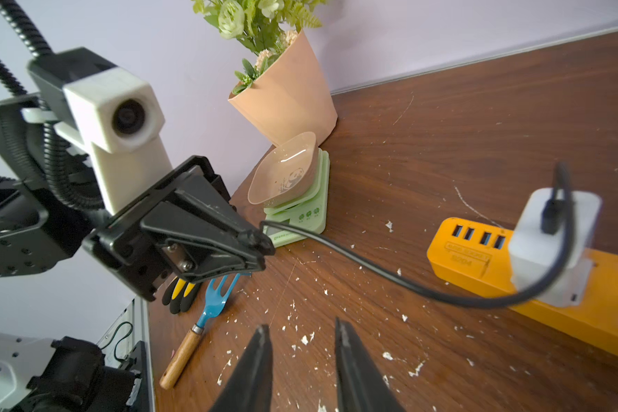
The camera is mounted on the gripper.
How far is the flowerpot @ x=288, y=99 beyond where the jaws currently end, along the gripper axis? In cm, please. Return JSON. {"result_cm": 41.8}
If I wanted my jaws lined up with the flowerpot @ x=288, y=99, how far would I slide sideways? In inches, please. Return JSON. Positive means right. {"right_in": -0.9}
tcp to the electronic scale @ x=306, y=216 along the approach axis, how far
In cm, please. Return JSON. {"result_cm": 26.8}
